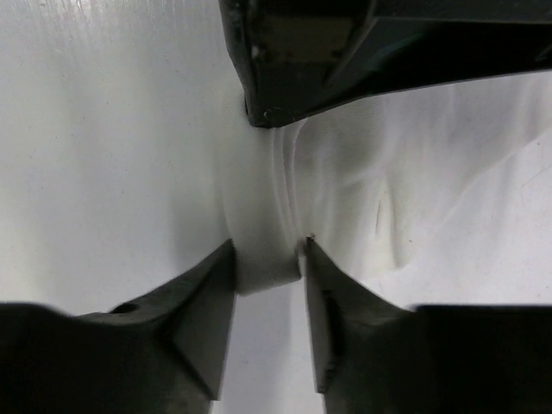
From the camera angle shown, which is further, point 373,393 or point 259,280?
point 259,280

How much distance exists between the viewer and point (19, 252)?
0.132 meters

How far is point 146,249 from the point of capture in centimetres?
14.4

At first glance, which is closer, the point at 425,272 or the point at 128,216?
the point at 128,216

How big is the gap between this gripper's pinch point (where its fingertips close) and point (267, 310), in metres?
0.042

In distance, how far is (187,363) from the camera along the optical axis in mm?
73

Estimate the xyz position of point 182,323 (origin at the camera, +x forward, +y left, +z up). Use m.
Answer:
(0.070, 0.021, -0.024)

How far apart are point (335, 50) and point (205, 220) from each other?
3.74 inches

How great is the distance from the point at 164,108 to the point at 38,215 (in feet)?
0.209

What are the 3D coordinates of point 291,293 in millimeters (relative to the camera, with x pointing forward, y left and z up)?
(172, -4, -45)

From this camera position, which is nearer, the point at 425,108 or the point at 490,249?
the point at 425,108

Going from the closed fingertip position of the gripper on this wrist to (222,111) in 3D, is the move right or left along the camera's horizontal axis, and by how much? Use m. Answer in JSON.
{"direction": "left", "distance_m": 0.019}

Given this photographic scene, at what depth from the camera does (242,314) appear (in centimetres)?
16.9

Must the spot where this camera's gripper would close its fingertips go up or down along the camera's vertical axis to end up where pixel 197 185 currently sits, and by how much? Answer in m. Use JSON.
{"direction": "up", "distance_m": 0.027}

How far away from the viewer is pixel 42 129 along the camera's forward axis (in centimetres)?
11.9

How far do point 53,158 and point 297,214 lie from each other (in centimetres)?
9.7

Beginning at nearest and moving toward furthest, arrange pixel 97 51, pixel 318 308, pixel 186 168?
pixel 318 308, pixel 97 51, pixel 186 168

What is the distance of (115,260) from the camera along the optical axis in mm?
143

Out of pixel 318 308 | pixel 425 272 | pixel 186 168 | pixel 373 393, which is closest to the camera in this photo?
pixel 373 393

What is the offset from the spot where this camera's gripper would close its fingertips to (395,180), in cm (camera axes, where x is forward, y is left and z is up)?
(1.3, -5.9, 3.0)

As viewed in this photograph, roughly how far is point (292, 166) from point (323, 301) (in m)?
0.072

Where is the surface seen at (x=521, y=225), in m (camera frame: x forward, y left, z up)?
(0.197, -0.140, -0.012)

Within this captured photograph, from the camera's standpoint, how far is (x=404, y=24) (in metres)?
0.072

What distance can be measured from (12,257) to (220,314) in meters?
0.091

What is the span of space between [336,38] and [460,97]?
0.116m

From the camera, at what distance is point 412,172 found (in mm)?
165

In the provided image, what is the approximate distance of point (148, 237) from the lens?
143 mm
